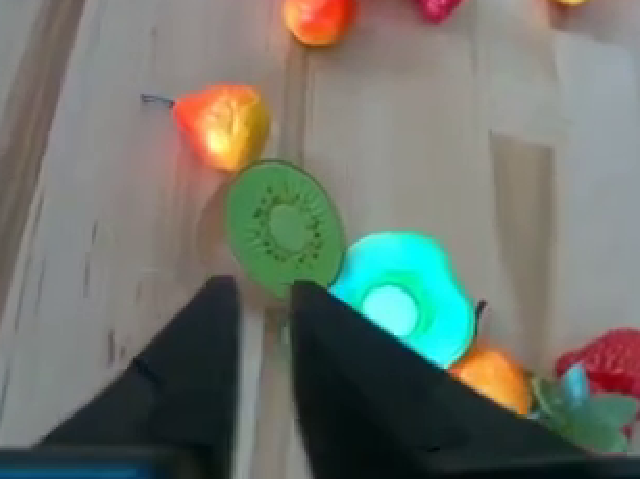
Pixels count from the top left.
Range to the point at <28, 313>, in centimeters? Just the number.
21.3
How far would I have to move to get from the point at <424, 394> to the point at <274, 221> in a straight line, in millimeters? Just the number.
156
